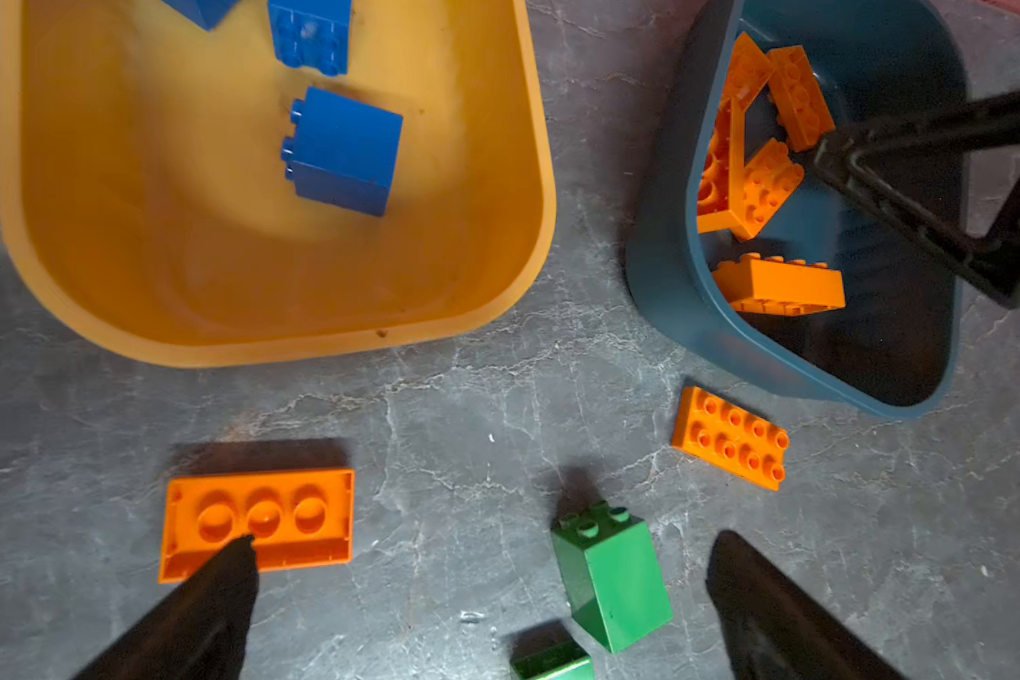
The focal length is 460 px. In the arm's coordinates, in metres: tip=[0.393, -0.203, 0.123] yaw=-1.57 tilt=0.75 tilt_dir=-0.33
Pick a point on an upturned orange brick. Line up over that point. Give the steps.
Upturned orange brick: pixel (259, 521)
Going straight down, the gripper lands at: (403, 487)
Error right in the image ≈ -0.055 m
Error up in the image ≈ -0.008 m
Image right, in the arm's axes = (cos(yaw), sin(yaw)) = (cos(-1.57), sin(-1.57)) = (0.001, -1.000)
Image up, in the arm's axes = (-sin(yaw), cos(yaw)) = (1.000, 0.001)
Move = error right × image right + error up × image up = -0.055 × (0.001, -1.000) + (-0.008) × (1.000, 0.001) = (-0.008, 0.055) m
Target = tip + move = (0.393, -0.203) + (-0.008, 0.055) = (0.385, -0.148) m
Distance to move = √((-0.008)² + 0.055²) = 0.056 m
Lined up already (within 0.02 m)? 0.056 ≥ 0.02, so no
